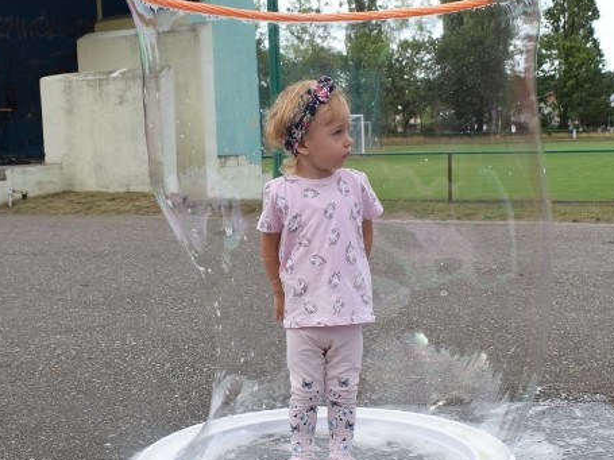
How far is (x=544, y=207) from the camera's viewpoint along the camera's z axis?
2.74 metres

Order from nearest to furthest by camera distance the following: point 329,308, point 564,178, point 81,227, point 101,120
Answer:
point 329,308
point 81,227
point 101,120
point 564,178

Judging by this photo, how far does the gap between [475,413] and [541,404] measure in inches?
15.5

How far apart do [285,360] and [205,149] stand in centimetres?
82

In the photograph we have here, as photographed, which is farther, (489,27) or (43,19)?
(43,19)

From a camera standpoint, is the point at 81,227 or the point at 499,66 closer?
the point at 499,66

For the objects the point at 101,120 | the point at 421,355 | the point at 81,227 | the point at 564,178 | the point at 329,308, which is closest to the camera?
the point at 329,308

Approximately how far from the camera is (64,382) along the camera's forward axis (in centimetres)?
374

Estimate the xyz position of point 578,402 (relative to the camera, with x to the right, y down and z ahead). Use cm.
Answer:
(91, 58, 326)

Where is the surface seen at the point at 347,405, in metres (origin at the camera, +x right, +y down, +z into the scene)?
(0.11, 0.46, 2.54)

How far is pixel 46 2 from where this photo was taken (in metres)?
19.8

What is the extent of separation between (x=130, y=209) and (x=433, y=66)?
9.50 metres

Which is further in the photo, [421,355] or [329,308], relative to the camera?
[421,355]

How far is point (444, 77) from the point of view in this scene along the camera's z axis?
2.64m

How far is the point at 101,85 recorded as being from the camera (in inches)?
532

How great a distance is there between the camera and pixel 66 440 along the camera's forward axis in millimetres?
3010

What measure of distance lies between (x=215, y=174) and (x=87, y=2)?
698 inches

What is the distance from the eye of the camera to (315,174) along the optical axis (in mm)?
2529

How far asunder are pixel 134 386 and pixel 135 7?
5.30 ft

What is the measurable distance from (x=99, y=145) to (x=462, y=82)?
11.5 meters

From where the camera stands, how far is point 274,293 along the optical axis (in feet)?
8.71

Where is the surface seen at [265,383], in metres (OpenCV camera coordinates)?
(-0.13, 0.49, 3.12)

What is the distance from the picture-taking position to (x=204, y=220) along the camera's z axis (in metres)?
2.76
